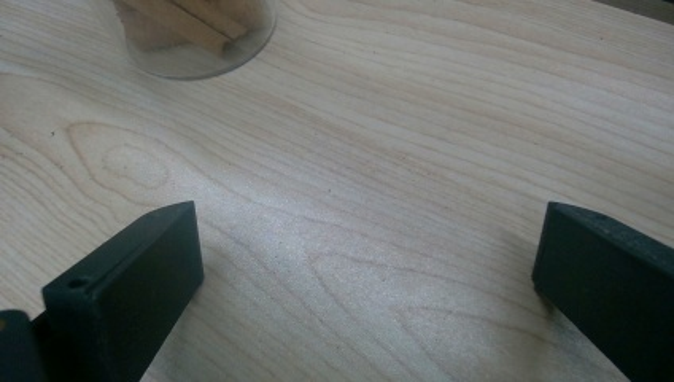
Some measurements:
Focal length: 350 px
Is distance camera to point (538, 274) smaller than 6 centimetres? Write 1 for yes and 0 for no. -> 0
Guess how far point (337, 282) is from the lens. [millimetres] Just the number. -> 113
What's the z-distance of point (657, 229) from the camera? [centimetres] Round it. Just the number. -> 12
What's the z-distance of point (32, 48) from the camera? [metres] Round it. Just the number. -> 0.17
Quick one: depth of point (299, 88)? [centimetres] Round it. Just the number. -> 15
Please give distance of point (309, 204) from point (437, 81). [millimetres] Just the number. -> 81
